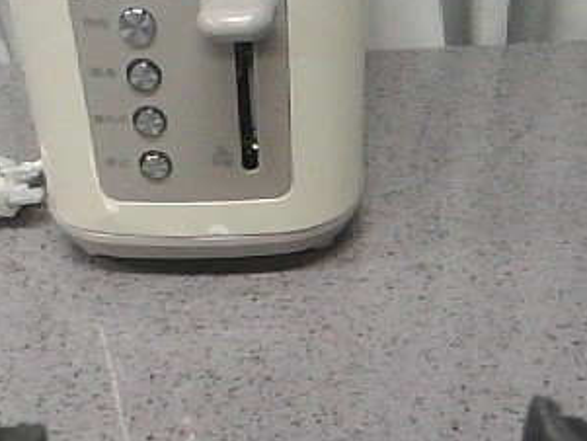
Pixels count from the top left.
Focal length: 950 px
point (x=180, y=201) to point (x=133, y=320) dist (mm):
56
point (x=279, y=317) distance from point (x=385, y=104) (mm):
211
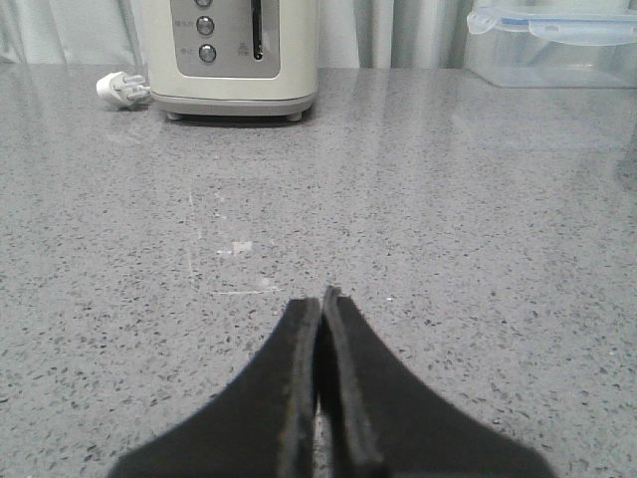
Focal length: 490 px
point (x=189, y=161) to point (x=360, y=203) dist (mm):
137
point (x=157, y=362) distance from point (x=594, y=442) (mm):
156
